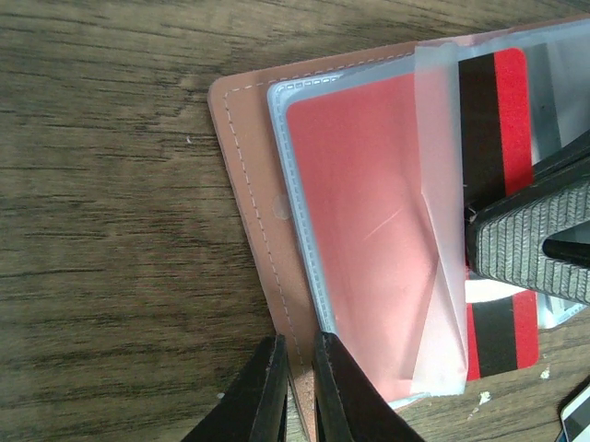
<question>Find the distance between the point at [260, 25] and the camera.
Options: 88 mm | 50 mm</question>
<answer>88 mm</answer>
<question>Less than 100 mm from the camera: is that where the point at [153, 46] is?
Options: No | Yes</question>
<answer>Yes</answer>
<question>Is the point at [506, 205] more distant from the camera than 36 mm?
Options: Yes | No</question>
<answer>Yes</answer>
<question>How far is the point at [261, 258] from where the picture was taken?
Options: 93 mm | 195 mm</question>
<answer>93 mm</answer>
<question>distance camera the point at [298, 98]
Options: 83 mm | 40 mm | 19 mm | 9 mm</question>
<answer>83 mm</answer>
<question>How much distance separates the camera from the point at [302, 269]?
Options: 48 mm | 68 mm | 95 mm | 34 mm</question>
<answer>95 mm</answer>
